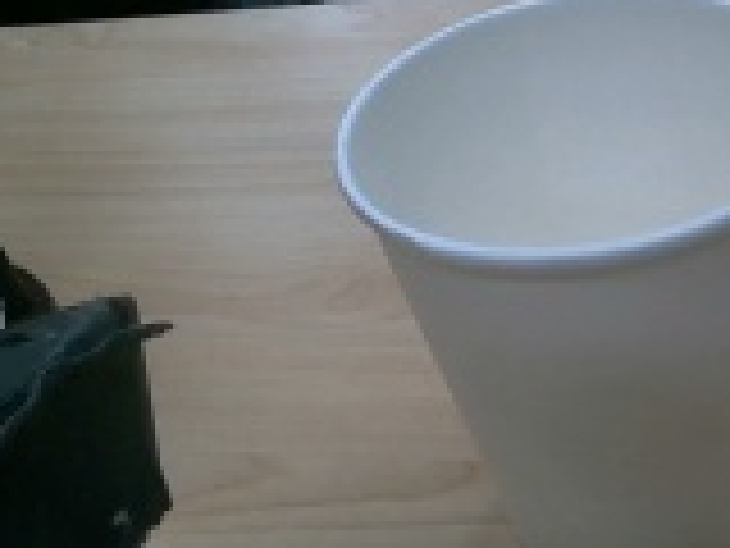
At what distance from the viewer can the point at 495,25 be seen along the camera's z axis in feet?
0.57

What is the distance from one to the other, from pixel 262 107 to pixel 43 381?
299 mm

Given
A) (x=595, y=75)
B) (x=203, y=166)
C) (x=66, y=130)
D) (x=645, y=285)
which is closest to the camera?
(x=645, y=285)

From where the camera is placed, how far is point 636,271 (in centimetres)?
12.1

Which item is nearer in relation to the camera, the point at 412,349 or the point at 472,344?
the point at 472,344

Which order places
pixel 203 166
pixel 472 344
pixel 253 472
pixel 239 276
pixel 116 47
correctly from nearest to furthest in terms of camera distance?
pixel 472 344
pixel 253 472
pixel 239 276
pixel 203 166
pixel 116 47

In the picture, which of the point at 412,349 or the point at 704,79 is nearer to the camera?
the point at 704,79

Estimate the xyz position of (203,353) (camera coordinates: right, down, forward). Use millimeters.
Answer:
(-40, 20, 268)

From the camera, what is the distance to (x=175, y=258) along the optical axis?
30.6cm

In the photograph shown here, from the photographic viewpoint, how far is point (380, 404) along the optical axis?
23.6cm

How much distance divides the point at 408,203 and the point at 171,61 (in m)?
0.28

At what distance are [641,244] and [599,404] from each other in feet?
0.10

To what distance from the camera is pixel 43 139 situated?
1.275 ft

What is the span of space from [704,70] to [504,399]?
0.216ft

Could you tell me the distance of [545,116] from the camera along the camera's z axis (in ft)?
0.59

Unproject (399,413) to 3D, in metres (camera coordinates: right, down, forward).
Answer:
(0.009, 0.032, 0.232)

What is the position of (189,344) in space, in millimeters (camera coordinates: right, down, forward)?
(-44, 18, 273)

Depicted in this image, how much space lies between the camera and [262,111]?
14.44 inches

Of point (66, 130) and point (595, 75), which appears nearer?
point (595, 75)

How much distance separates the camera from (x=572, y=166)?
0.18 meters

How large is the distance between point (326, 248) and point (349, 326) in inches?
1.43

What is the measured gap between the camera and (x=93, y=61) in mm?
438

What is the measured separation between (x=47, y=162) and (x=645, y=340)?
28.9cm
